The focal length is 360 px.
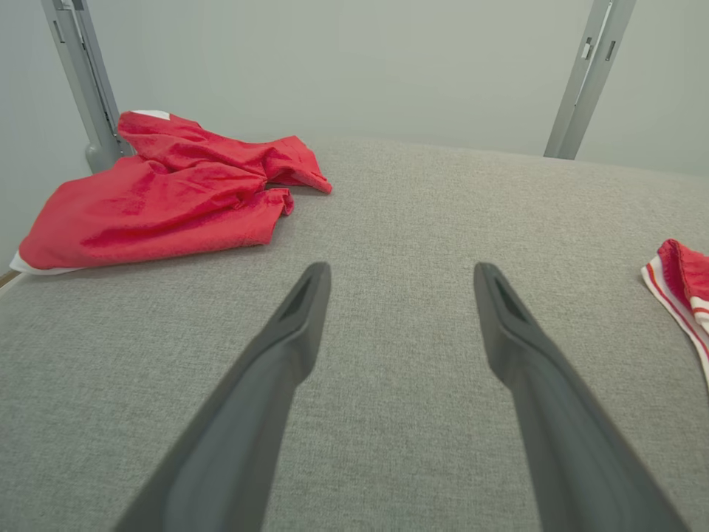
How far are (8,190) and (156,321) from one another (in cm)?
55.9

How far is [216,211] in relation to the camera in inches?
11.92

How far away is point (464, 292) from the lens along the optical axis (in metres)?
0.249

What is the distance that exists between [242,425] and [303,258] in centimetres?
21.5

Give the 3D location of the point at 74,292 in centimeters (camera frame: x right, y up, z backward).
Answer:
(-19.2, -1.8, -25.9)

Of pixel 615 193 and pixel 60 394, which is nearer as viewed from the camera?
pixel 60 394

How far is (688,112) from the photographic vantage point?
0.663 meters

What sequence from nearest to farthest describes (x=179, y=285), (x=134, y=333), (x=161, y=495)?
(x=161, y=495)
(x=134, y=333)
(x=179, y=285)

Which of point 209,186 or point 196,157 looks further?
point 196,157

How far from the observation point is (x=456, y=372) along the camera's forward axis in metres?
0.208

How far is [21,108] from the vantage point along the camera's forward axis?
580 millimetres

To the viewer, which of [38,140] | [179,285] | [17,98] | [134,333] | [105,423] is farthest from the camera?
[38,140]

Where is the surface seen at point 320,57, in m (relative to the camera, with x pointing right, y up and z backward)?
(-0.068, 0.419, -0.711)

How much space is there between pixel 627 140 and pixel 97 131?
1.114 meters

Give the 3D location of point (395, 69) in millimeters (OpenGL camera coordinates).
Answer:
(83, 397, -704)

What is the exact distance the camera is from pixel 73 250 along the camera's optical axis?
253mm

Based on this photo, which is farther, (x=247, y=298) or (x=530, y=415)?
(x=247, y=298)

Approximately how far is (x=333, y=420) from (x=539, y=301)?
0.526 feet

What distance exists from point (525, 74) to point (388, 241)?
61.2 centimetres

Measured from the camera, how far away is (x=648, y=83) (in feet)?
2.119

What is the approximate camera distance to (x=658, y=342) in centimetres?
21.8

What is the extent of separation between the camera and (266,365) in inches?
2.88

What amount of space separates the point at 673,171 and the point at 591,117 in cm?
25.0
